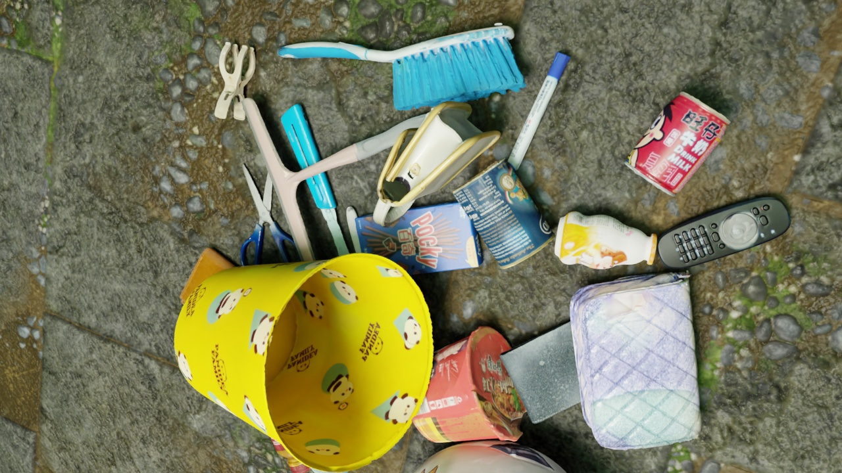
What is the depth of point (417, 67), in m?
0.701
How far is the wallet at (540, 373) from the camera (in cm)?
74.3
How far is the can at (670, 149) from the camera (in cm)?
64.3
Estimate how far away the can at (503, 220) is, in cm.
71.0
